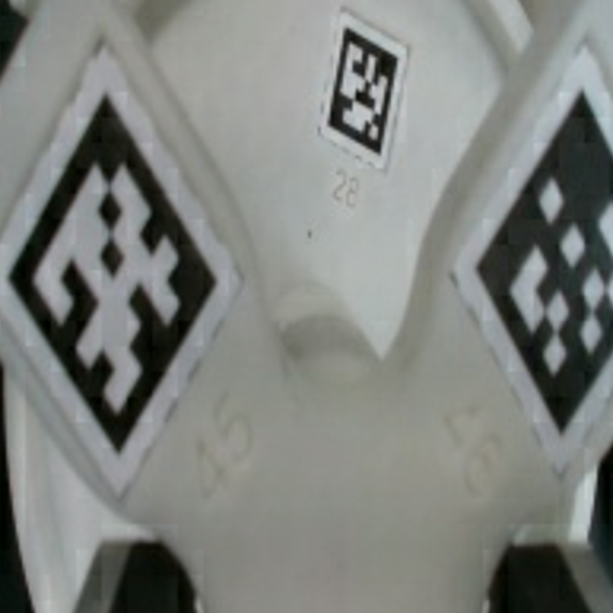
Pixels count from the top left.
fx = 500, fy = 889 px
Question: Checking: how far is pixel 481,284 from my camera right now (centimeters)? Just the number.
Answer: 6.6

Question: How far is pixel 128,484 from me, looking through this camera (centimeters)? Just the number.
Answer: 6.9

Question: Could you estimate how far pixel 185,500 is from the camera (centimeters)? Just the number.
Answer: 7.0

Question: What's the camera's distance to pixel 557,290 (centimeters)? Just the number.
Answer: 6.6

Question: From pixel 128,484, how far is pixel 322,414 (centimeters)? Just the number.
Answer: 2.7

